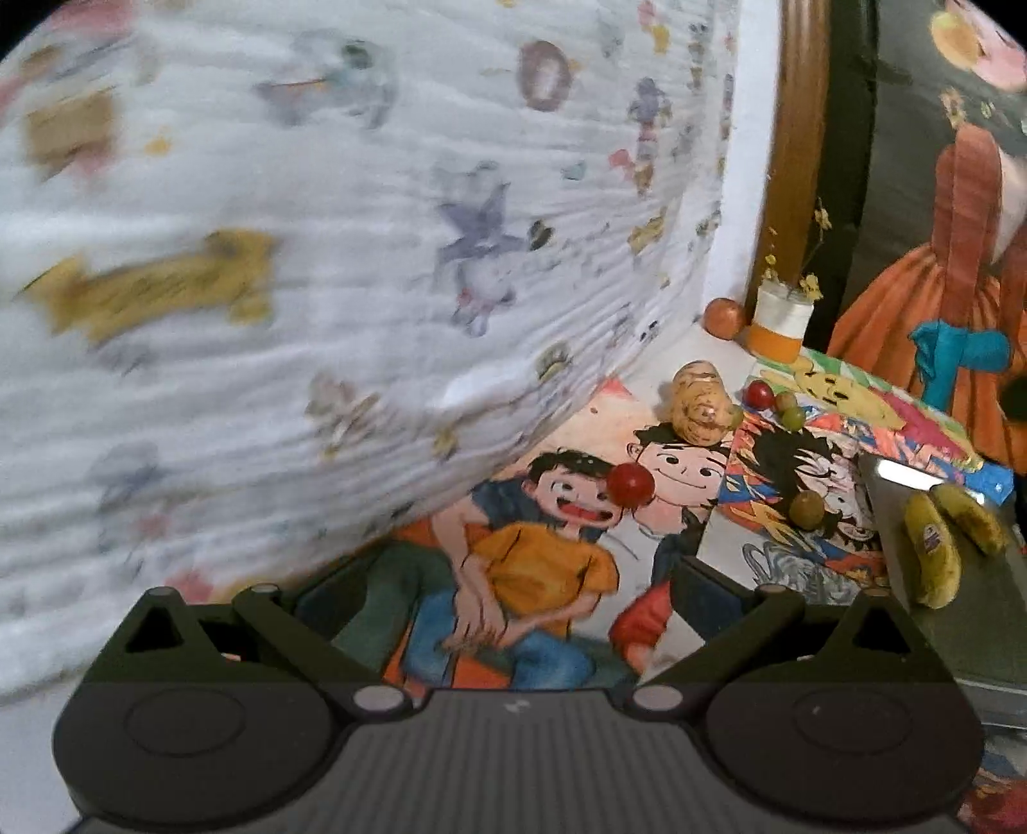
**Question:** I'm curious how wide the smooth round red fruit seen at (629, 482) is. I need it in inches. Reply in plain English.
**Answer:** The breadth of the smooth round red fruit seen at (629, 482) is about 1.3 in.

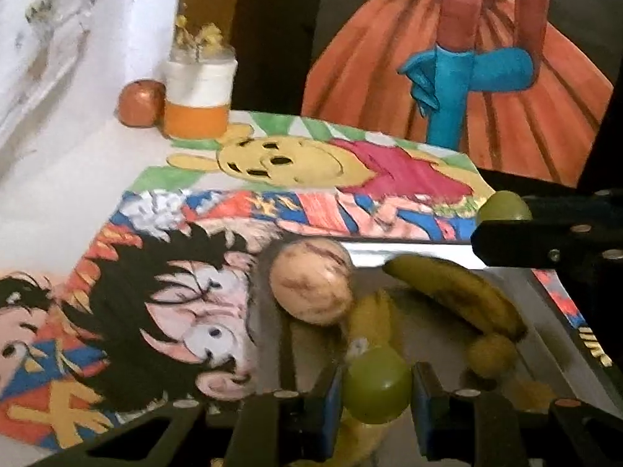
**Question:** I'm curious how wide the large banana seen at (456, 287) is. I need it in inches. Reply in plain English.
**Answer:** The breadth of the large banana seen at (456, 287) is about 1.2 in.

